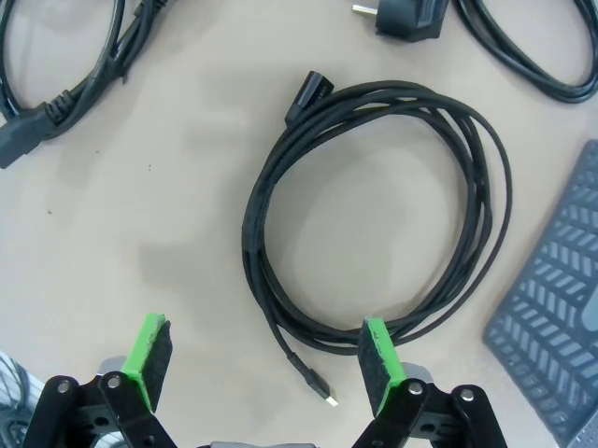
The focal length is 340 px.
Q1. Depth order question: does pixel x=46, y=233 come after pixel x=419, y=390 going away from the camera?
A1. yes

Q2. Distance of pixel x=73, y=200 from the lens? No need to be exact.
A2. 19 cm

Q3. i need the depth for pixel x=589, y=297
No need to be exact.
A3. 15 cm

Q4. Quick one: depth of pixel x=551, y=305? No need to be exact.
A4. 18 cm

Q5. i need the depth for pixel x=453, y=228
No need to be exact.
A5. 20 cm

